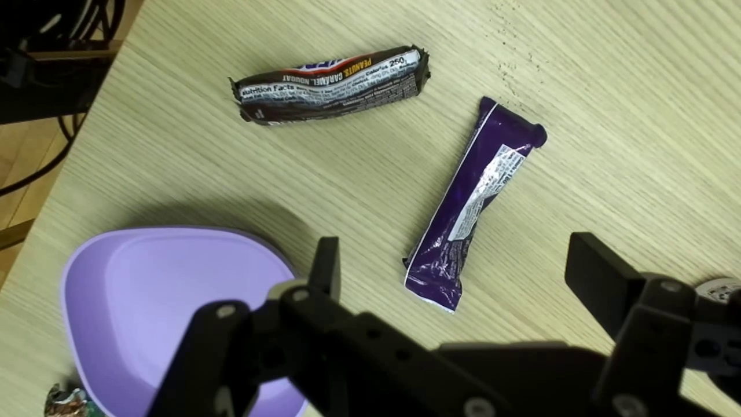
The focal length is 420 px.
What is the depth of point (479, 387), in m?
0.073
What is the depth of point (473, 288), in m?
0.322
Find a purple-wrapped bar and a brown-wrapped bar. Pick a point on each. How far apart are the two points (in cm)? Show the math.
Purple-wrapped bar: at (463, 215), depth: about 27.6 cm
Brown-wrapped bar: at (330, 87), depth: about 26.6 cm
Difference across the image: about 11.8 cm
Depth difference = 27.6 - 26.6 = 1.0 cm
Total distance = sqrt(difference across the image^2 + depth difference^2) = sqrt(11.8^2 + 1.0^2) = 11.8 cm
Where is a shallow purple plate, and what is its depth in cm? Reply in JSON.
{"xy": [168, 302], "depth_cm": 34.0}
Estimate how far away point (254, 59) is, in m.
0.281
